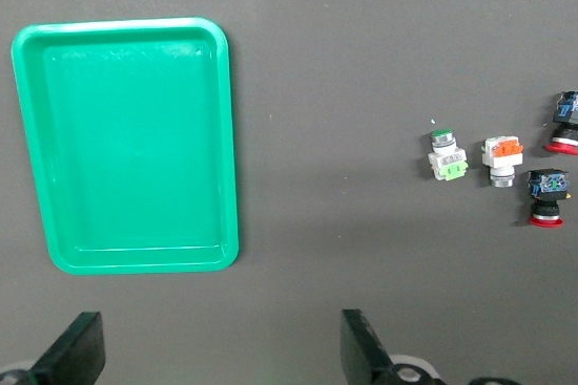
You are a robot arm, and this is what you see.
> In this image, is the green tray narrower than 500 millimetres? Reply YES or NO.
YES.
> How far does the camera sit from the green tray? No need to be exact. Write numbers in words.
Five hundred forty-seven millimetres.
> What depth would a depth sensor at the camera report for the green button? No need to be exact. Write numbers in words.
Five hundred eighteen millimetres.
